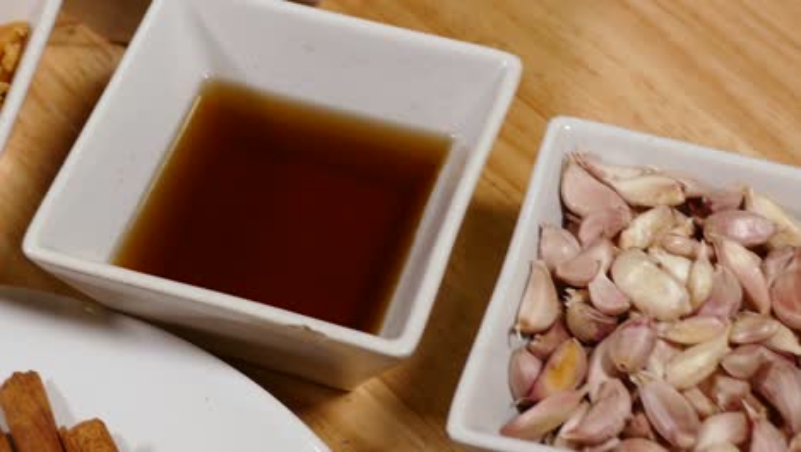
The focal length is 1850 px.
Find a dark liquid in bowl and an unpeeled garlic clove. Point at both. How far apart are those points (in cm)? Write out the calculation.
Dark liquid in bowl: at (284, 204), depth ≈ 56.7 cm
Unpeeled garlic clove: at (543, 416), depth ≈ 49.3 cm
Gap across the image ≈ 9.3 cm
Depth gap = 56.7 − 49.3 = 7.4 cm
Total distance = √(gap across the image² + depth gap²) = √(9.3² + 7.4²) = 11.9 cm
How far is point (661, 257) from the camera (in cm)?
51.5
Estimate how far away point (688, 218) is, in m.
0.531
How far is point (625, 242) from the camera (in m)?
0.519
